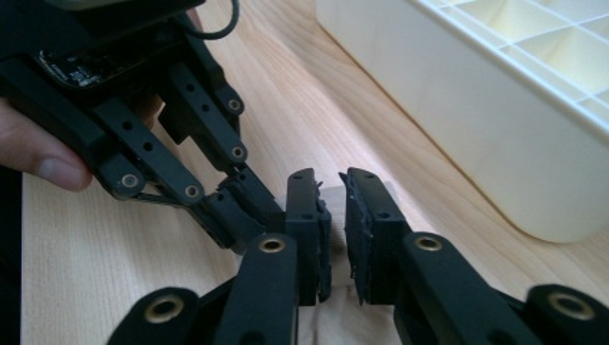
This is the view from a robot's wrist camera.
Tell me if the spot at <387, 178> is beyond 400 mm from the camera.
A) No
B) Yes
A
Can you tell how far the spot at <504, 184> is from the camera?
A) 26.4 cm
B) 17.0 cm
B
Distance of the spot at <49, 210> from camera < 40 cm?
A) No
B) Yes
B
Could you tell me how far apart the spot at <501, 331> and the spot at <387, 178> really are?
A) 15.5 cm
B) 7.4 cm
A
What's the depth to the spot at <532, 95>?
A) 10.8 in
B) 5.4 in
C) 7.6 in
B
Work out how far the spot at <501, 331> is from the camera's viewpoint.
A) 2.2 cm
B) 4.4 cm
B
